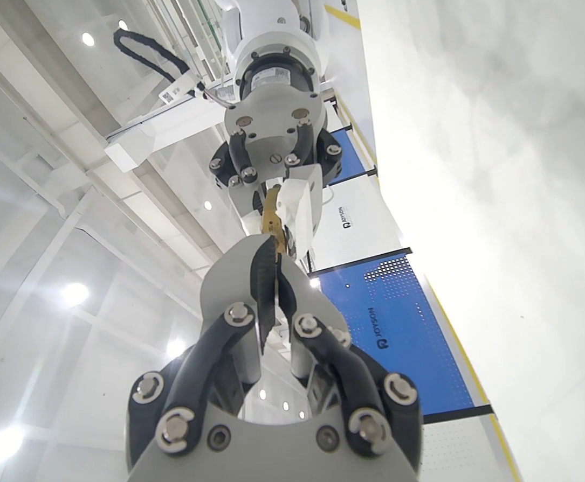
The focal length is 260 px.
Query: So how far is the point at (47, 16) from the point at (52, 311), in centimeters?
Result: 363.0
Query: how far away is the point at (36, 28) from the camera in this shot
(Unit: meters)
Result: 2.710
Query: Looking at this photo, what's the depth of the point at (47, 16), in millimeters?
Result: 2841
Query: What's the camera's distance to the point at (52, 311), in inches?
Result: 86.3
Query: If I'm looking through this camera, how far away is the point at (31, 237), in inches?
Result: 86.4
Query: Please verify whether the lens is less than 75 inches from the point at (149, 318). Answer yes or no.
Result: No
